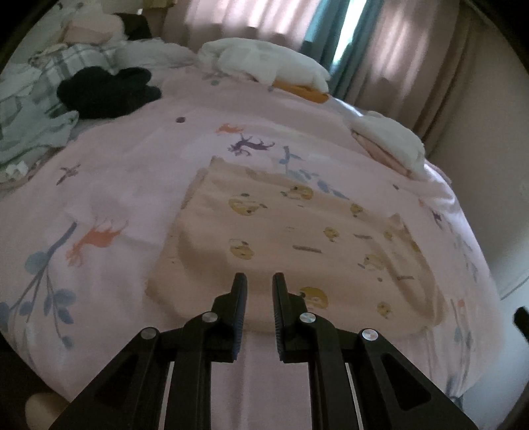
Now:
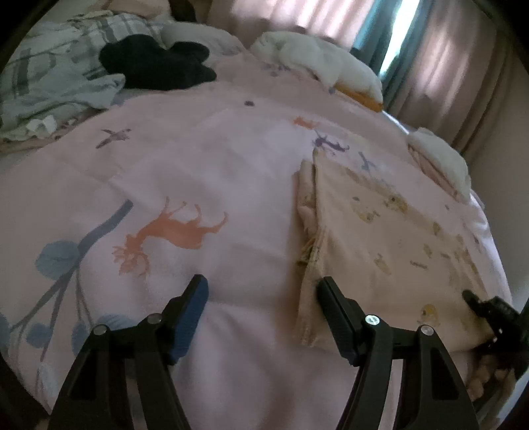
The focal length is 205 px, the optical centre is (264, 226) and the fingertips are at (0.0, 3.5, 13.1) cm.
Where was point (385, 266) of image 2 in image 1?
[247, 252]
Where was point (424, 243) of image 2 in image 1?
[328, 226]
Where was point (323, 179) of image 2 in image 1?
[209, 182]
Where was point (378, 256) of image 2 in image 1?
[242, 244]
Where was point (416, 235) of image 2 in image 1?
[319, 219]
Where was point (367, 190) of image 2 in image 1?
[265, 184]
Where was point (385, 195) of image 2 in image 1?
[287, 186]
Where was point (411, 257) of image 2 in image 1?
[296, 242]
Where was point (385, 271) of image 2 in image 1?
[243, 257]
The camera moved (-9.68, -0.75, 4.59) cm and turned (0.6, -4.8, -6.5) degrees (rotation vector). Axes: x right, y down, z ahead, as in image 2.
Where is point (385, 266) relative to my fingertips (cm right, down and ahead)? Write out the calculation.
Match in image 1: (247, 252)
Lens distortion: too large to triangulate
Depth: about 14.2 cm
Right of the camera: about 9.8 cm
Down from the camera: about 3.3 cm
Offset = (right, down, depth) - fingertips = (9.8, 3.3, 14.2) - (0.0, 3.5, 13.1) = (9.8, -0.2, 1.1) cm
If I closed now, would that point be between the fingertips? no
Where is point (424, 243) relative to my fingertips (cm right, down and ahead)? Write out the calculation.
Match in image 1: (328, 226)
Lens distortion: too large to triangulate
Depth: about 19.5 cm
Right of the camera: about 19.9 cm
Down from the camera: about 2.1 cm
Offset = (right, down, depth) - fingertips = (19.9, 2.1, 19.5) - (0.0, 3.5, 13.1) = (19.9, -1.4, 6.4) cm
If I closed now, would that point be between the fingertips? no
